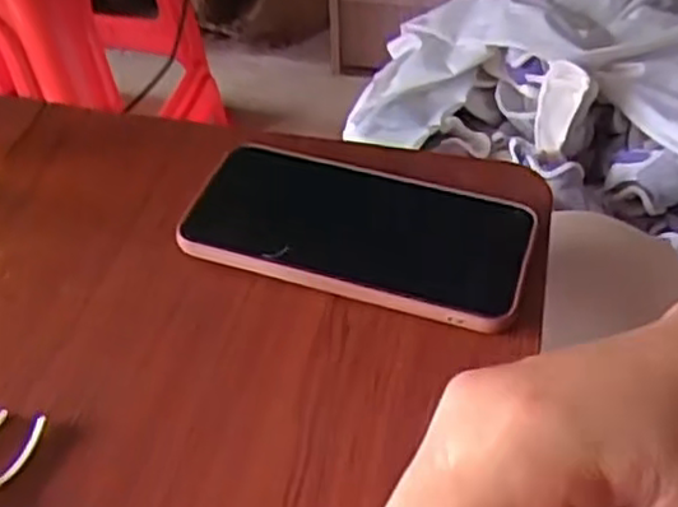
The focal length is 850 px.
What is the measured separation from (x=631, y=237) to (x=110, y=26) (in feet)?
3.48

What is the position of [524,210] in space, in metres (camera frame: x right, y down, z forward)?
(0.090, -0.021, 0.411)

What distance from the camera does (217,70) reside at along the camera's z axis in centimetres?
140.2

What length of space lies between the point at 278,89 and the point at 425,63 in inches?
19.25

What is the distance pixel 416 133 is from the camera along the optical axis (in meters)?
0.87

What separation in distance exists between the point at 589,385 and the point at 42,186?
13.55 inches

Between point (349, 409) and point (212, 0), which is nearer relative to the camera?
point (349, 409)

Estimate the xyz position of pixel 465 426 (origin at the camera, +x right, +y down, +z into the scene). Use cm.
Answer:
(2.8, 3.9, 19.2)

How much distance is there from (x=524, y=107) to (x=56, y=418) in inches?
27.99

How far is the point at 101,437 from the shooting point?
0.34 m

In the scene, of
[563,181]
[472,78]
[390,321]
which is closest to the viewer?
[390,321]

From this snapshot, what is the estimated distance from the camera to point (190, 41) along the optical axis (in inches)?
51.00

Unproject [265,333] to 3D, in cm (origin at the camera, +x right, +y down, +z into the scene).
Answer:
(-3.3, 3.6, 38.4)

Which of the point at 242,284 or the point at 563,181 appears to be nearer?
the point at 242,284

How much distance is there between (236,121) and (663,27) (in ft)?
2.46

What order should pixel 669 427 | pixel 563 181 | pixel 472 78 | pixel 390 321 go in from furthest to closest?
pixel 472 78 → pixel 563 181 → pixel 390 321 → pixel 669 427

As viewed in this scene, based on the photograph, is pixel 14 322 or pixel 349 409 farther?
pixel 14 322

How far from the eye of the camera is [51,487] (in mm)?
326

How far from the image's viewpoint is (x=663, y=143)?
799 millimetres

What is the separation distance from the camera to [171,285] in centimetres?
40.1

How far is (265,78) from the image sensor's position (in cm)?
140.7

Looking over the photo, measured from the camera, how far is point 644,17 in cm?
84.1

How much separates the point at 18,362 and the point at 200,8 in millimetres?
1188
